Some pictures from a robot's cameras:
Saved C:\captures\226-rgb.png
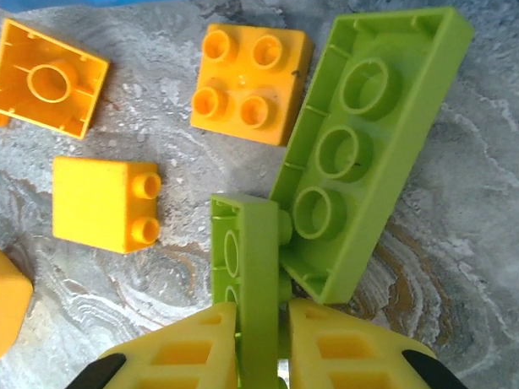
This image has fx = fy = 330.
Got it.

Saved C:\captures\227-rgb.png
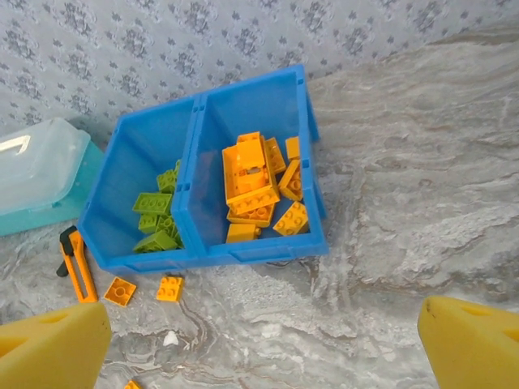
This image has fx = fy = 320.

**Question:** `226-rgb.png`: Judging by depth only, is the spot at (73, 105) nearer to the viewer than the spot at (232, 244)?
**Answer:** no

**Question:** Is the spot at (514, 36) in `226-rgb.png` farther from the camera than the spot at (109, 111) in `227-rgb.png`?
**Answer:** no

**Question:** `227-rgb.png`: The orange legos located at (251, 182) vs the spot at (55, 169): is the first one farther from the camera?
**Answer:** no

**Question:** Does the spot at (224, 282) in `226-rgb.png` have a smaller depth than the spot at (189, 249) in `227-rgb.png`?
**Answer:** yes

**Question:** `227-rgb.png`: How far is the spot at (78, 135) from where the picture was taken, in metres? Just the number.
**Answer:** 0.575

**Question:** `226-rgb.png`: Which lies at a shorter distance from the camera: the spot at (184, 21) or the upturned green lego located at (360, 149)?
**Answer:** upturned green lego located at (360, 149)

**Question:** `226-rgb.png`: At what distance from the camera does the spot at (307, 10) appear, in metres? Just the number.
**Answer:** 0.095

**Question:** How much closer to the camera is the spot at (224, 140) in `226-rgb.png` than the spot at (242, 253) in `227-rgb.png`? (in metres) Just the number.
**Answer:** 0.263

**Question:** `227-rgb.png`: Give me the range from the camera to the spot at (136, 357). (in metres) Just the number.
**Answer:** 0.400

